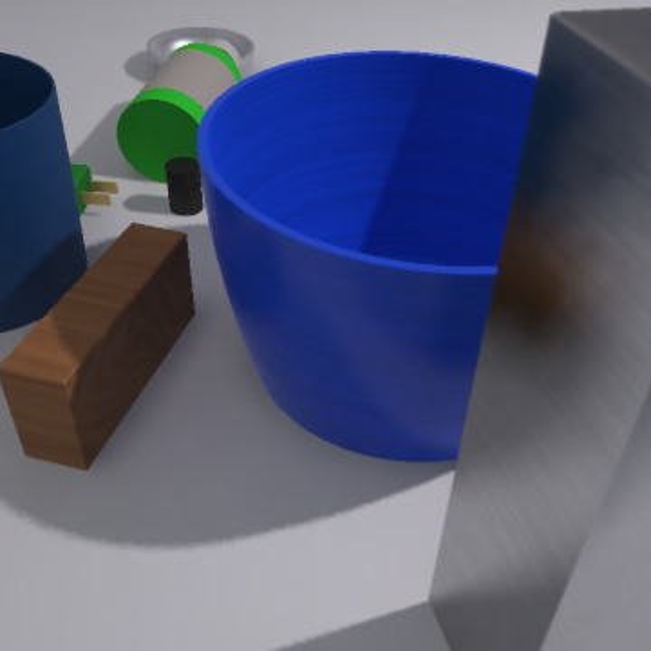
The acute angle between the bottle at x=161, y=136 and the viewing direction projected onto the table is 7°.
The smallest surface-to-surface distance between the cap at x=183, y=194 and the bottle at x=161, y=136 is 1.3cm.
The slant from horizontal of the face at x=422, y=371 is 82°.
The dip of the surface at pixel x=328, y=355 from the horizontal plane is 82°.
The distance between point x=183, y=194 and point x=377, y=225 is 10.6cm.
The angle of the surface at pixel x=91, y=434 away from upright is 0°.
